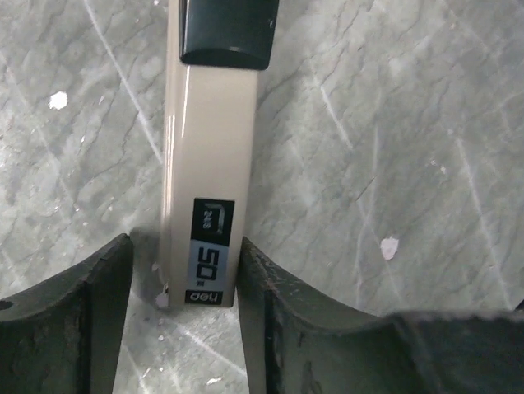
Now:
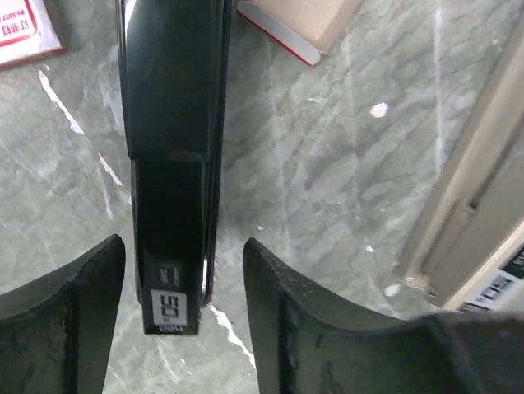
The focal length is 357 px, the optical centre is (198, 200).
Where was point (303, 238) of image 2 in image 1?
[29, 263]
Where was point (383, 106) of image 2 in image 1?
[62, 95]
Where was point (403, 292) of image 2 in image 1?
hidden
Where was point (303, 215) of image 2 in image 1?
[19, 236]
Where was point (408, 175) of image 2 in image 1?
[123, 163]
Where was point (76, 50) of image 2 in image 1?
out of view
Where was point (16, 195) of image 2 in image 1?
out of view
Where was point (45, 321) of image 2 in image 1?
on the gripper
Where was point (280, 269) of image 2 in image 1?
on the gripper
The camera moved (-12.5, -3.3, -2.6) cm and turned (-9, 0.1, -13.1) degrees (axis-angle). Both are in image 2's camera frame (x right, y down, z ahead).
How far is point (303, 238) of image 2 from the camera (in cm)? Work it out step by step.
Same point in image 1: (29, 263)
Lens distortion: small
Corrected for the turn = (29, 263) rotated by (9, -0.1, 13.1) degrees = (26, 167)
Parallax in x = 26 - 303 = -277 px
Pixels from centre = 26 - 198 = -172 px
Depth = (focal length * move right - pixels from centre * move ahead) / parallax = (357 * (-12.5) - (-172) * (-2.6)) / (-277) = (-4462.5 - 447.2) / (-277) = -4909.7 / (-277) = 17.7 cm
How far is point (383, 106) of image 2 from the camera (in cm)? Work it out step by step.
Same point in image 1: (62, 95)
Lens distortion: small
Corrected for the turn = (62, 95) rotated by (9, -0.1, 13.1) degrees = (88, 0)
Parallax in x = 88 - 383 = -295 px
Pixels from centre = 88 - 198 = -110 px
Depth = (focal length * move right - pixels from centre * move ahead) / parallax = (357 * (-12.5) - (-110) * (-2.6)) / (-295) = (-4462.5 - 286) / (-295) = -4748.5 / (-295) = 16.1 cm
